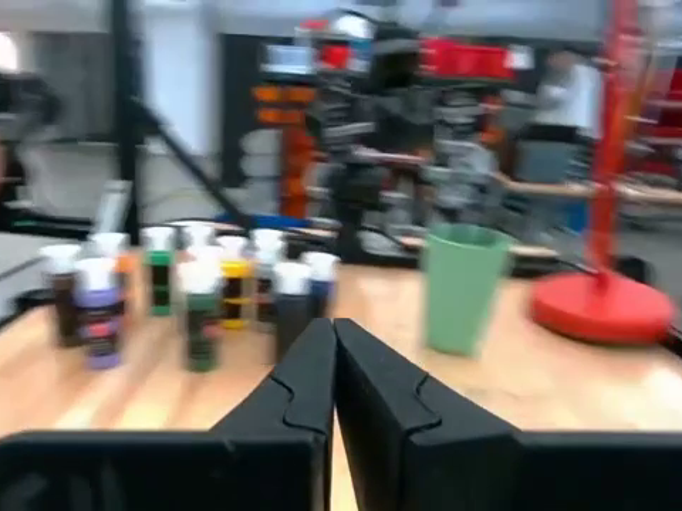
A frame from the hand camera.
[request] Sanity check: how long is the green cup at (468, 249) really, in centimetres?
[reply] 13.9cm, roughly.
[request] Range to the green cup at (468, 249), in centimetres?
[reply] The depth is 43.0cm.
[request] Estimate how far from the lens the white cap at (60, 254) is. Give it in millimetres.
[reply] Approximately 430mm.
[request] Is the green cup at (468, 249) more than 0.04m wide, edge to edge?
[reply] yes
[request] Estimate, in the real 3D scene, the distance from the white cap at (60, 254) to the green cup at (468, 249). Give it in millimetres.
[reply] approx 382mm
